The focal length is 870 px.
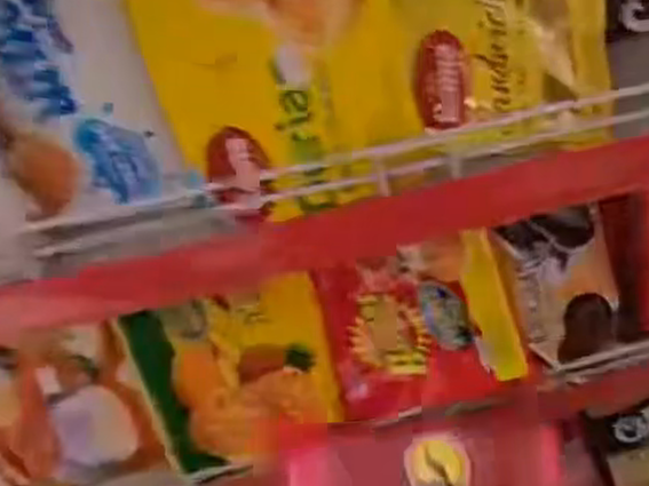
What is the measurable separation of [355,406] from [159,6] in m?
0.340

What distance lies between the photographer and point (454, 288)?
60.9 centimetres

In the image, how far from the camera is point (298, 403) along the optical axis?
25.57 inches

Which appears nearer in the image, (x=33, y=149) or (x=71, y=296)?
(x=33, y=149)

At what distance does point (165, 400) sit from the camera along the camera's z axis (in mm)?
638

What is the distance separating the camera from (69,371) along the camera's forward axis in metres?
0.668

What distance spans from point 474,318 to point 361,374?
94 mm

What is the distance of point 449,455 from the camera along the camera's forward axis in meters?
0.445

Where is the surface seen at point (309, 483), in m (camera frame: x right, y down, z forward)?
(-0.008, 0.178, 0.669)

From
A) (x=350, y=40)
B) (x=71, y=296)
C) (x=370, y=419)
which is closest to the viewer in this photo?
(x=350, y=40)

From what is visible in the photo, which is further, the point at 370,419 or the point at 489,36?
the point at 370,419

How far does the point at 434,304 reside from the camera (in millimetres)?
616

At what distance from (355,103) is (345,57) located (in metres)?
0.025

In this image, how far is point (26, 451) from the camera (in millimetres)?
688

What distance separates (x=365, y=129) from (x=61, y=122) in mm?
154

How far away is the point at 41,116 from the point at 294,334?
0.791 ft

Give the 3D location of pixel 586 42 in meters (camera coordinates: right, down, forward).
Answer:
(0.143, -0.110, 0.456)

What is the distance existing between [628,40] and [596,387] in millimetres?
420

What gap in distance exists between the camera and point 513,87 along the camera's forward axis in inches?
18.90

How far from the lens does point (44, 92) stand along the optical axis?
0.462m

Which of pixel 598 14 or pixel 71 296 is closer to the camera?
pixel 598 14

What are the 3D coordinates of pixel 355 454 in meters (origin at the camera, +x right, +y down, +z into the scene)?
(0.026, 0.158, 0.664)

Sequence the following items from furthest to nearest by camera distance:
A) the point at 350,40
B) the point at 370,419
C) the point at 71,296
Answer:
the point at 370,419, the point at 71,296, the point at 350,40
